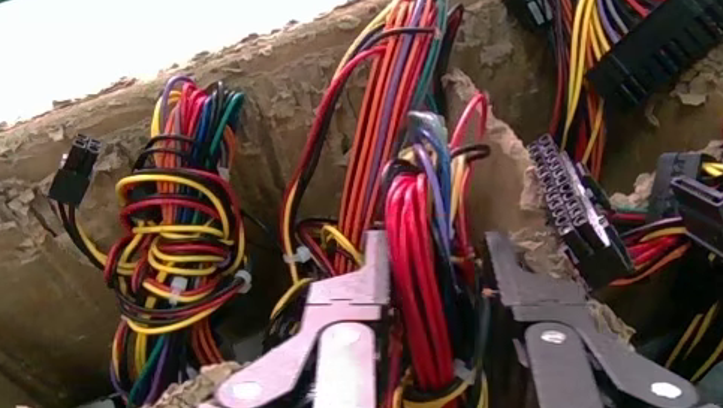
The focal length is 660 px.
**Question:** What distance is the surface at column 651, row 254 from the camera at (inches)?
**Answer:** 7.2 inches

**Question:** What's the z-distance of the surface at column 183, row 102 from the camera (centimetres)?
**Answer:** 20.8 centimetres

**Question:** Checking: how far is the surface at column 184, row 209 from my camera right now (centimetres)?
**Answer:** 21.2 centimetres

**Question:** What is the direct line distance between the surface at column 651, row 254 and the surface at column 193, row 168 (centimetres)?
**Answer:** 14.1 centimetres

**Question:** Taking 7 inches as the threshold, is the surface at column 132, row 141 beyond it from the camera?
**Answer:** yes

